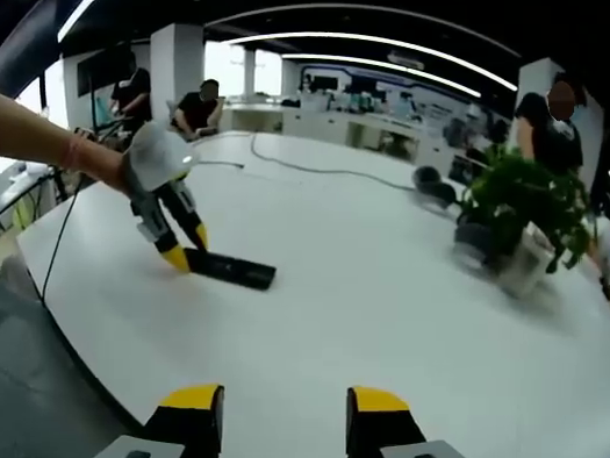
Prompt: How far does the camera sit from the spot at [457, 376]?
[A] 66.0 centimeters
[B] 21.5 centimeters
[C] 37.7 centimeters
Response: B

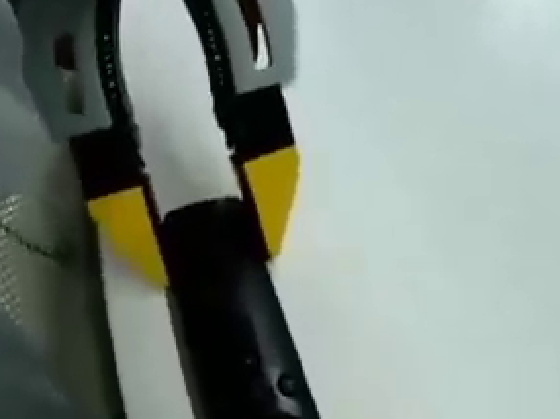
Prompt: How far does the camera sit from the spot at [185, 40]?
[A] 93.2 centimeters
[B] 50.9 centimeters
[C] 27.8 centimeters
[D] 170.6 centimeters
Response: C

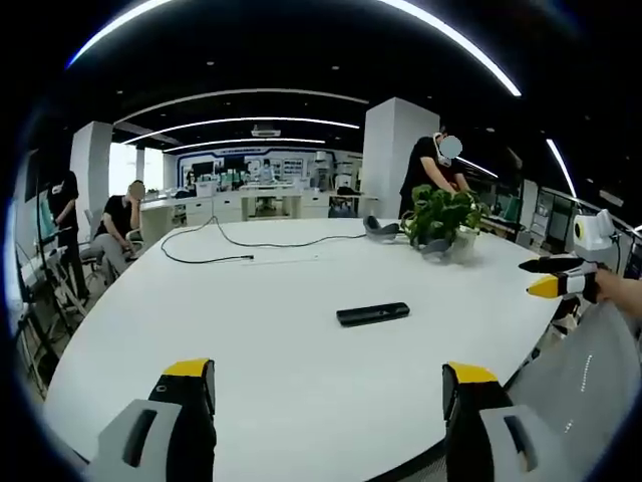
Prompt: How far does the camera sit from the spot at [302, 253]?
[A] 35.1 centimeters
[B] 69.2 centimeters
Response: B

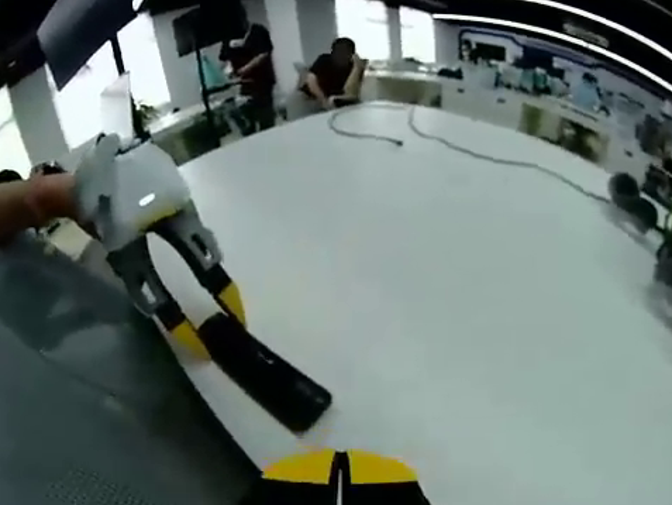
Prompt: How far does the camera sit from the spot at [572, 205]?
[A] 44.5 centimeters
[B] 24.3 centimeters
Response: A

